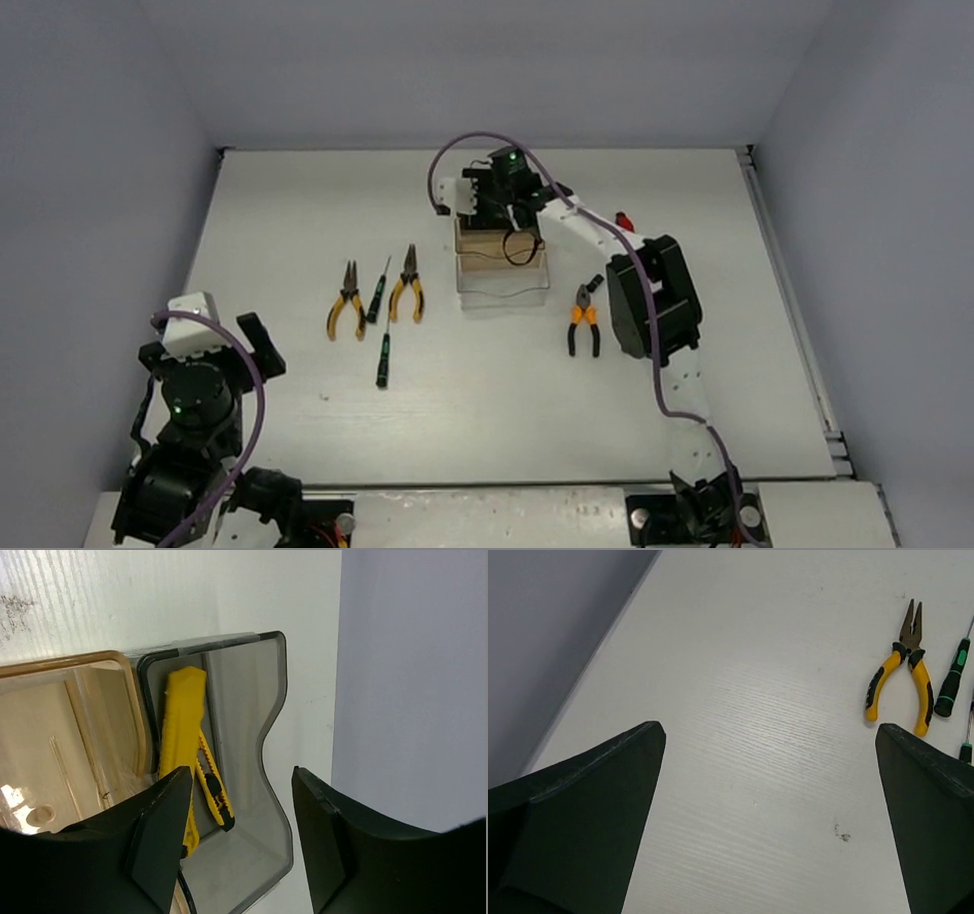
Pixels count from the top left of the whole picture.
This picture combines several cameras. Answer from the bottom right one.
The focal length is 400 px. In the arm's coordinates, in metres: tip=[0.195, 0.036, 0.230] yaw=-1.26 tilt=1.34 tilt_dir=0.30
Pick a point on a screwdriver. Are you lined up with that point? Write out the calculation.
Screwdriver: pixel (953, 680)
Going straight down, the gripper lands at: (765, 818)
Gap right in the picture ≈ 0.187 m
Gap up in the picture ≈ 0.134 m
Picture right, in the arm's axes = (cos(yaw), sin(yaw)) = (cos(-1.26), sin(-1.26)) = (0.306, -0.952)
Picture up, in the arm's axes = (-sin(yaw), cos(yaw)) = (0.952, 0.306)
Move = gap right × picture right + gap up × picture up = 0.187 × (0.306, -0.952) + 0.134 × (0.952, 0.306) = (0.185, -0.137) m
Goal = tip + move = (0.195, 0.036) + (0.185, -0.137) = (0.380, -0.101) m
Length of the move = √(0.185² + (-0.137)²) = 0.230 m
Lined up (within 0.02 m)? 0.230 ≥ 0.02, so no
